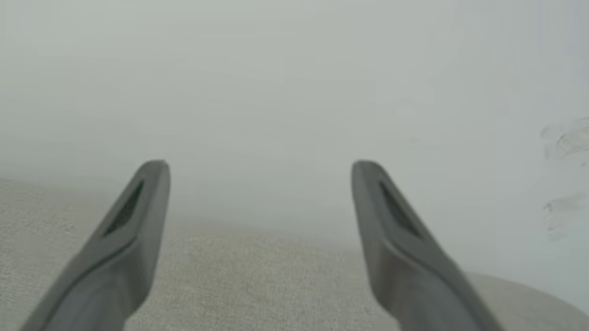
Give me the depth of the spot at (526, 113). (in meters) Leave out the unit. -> 0.598
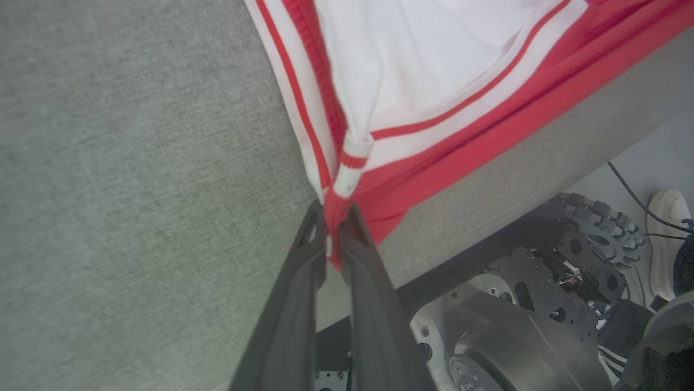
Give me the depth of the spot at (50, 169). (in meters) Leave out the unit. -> 0.097
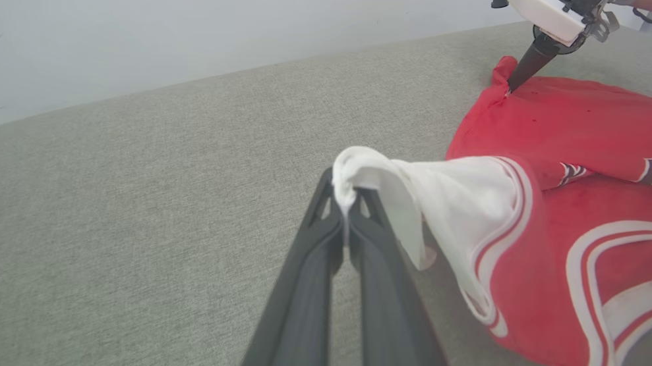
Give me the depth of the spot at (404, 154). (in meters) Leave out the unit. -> 0.272
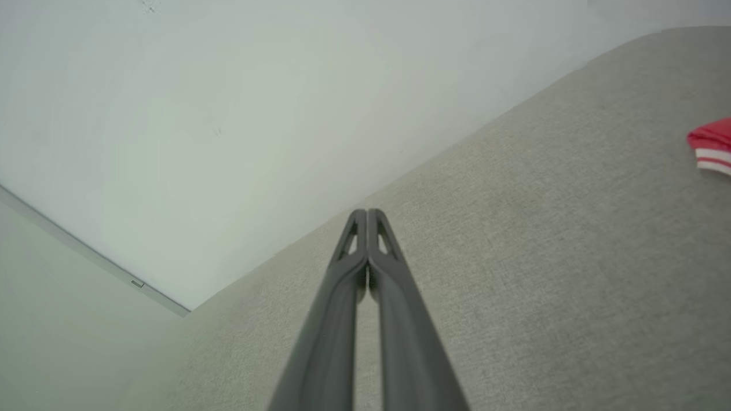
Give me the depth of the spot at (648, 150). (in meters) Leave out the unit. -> 0.212
